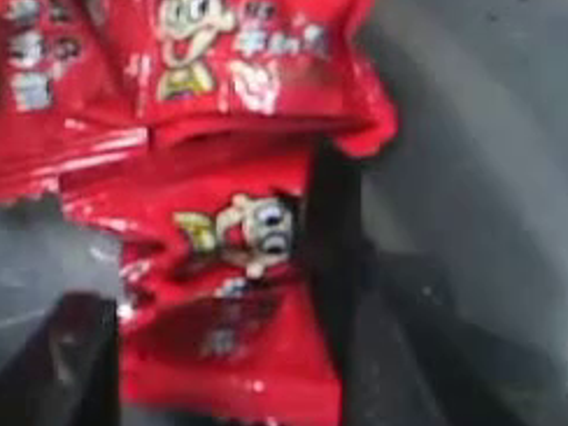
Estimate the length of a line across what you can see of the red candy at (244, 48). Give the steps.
True span ≈ 2.8 cm
Opposite edges: (118, 51), (355, 46)
Apparent span = √((355 - 118)² + (51 - 46)²) = 237 px
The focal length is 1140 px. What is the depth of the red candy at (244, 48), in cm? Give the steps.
Depth = focal length × true span / apparent span = 1140 × 2.8 / 237 = 13.5 cm
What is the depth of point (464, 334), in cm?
14.3
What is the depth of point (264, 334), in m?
0.136
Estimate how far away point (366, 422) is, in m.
0.106
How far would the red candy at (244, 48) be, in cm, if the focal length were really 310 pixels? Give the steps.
Depth = focal length × true span / apparent span = 310 × 2.8 / 237 = 3.7 cm
